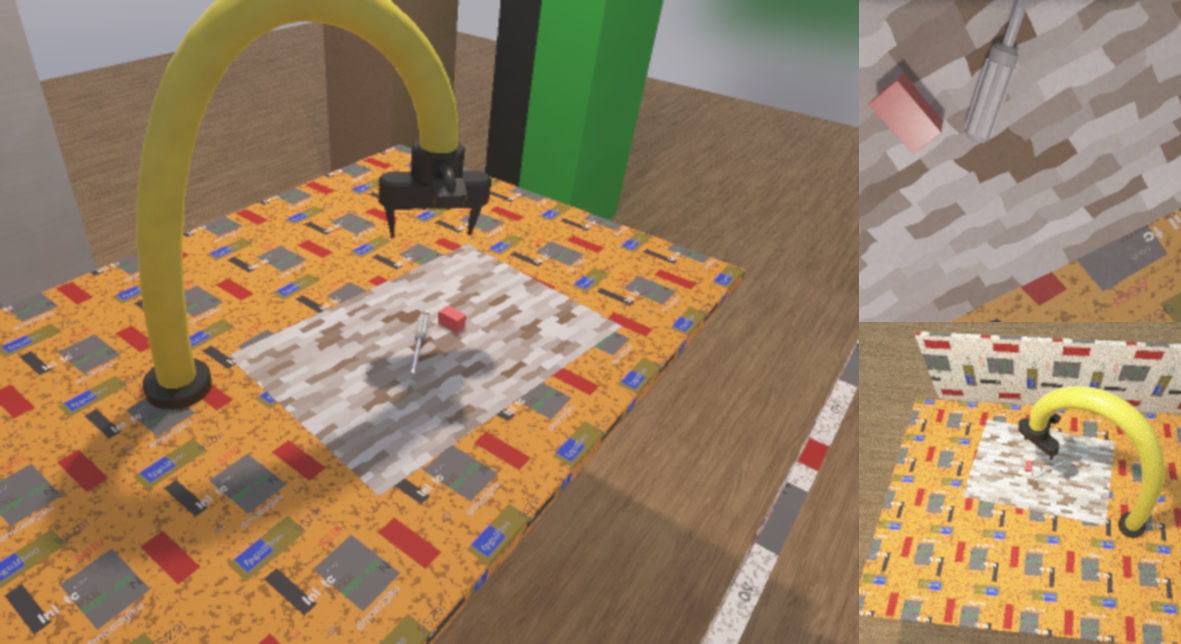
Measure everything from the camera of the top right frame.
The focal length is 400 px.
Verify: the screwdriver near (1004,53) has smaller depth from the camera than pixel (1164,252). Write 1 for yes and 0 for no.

1

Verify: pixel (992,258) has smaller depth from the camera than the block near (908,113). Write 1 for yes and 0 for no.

0

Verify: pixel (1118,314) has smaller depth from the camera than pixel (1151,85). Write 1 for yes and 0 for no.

0

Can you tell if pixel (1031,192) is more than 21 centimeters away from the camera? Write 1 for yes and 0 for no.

1

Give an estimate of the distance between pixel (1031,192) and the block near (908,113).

About 10.5 centimeters.

